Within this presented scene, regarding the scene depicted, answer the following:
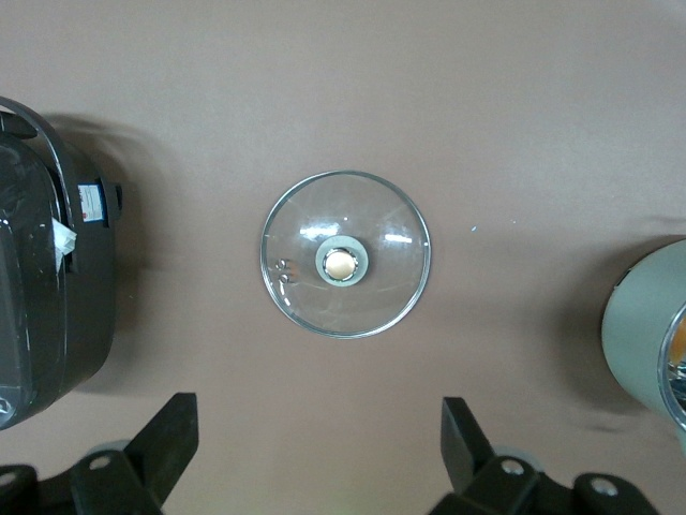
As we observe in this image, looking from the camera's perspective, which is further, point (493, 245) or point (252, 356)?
point (252, 356)

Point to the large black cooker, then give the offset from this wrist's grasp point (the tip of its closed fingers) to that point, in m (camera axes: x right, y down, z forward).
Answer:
(44, 300), offset (-0.321, -0.020, 0.287)

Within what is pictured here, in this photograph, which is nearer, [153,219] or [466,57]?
[466,57]

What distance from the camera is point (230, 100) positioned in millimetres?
564

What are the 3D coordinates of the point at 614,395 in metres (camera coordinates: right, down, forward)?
(0.399, 0.198, 0.612)

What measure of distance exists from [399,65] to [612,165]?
12.39 inches

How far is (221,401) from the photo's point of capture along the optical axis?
651mm

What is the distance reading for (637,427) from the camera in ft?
2.031

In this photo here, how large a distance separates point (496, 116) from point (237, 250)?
40.3cm

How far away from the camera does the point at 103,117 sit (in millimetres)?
578

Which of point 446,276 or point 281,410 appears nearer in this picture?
point 446,276

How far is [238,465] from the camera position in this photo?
67.1 centimetres

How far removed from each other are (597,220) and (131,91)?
26.23 inches

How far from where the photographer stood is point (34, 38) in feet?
1.846

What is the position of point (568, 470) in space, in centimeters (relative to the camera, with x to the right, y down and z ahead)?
(34.5, 32.3, 63.9)

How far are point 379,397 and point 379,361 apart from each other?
59mm

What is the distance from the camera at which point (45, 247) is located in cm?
44.6

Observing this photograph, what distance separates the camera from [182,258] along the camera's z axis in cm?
61.1
